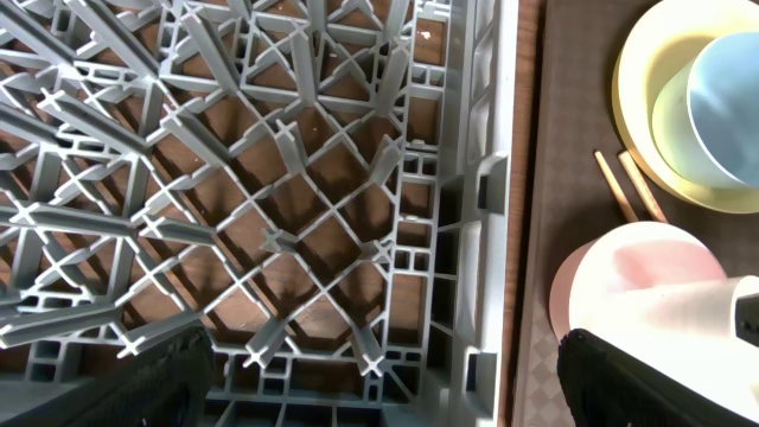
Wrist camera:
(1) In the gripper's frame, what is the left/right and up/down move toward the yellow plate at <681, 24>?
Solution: 24.9 centimetres to the right / 7.4 centimetres up
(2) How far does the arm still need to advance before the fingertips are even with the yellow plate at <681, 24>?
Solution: 28.5 centimetres
